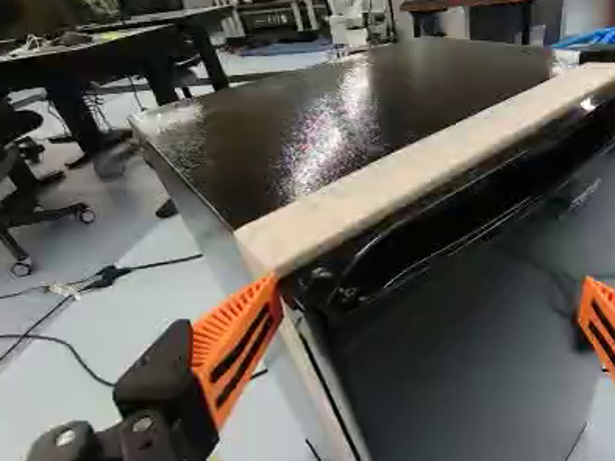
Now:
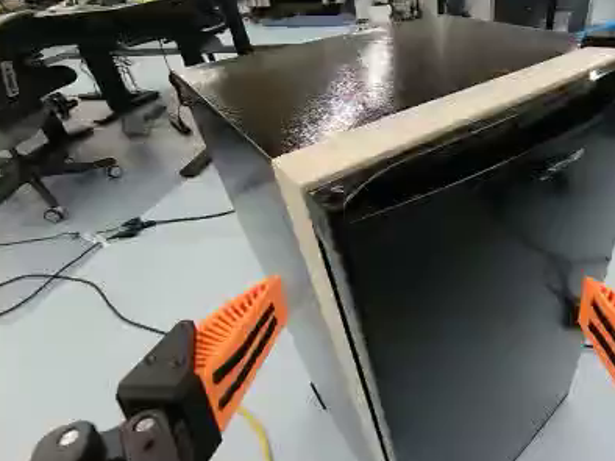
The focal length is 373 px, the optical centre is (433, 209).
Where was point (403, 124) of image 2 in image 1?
[392, 173]
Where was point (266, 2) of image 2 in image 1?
[240, 32]
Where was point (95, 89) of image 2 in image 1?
[65, 131]
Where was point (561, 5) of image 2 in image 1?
[534, 19]
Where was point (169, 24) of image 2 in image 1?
[139, 60]
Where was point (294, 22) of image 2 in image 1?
[270, 51]
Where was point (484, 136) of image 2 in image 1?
[494, 180]
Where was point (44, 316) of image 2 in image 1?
[13, 382]
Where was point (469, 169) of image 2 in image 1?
[479, 222]
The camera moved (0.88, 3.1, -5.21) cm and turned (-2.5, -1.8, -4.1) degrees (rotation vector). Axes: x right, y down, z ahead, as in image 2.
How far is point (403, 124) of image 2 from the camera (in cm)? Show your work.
In image 1: (392, 173)
Lens distortion: small
Without the rotation = (392, 173) rotated by (2.5, 1.8, 4.1) degrees = (407, 154)
Disparity in y = 154 - 124 = 30 px
Pixels from centre = 154 - 209 = -55 px
Depth = (focal length * move down - pixels from centre * move ahead) / disparity = (373 * 3.1 - (-55) * (-5.21)) / 30 = (1156.3 - 286.55) / 30 = 869.75 / 30 = 29.0 cm
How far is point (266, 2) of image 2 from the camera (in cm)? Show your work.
In image 1: (240, 32)
Lens distortion: small
Without the rotation = (240, 32) rotated by (2.5, 1.8, 4.1) degrees = (264, 1)
Disparity in x = 264 - 266 = -2 px, too small to triangulate
Estimated depth ~ 549.3 cm
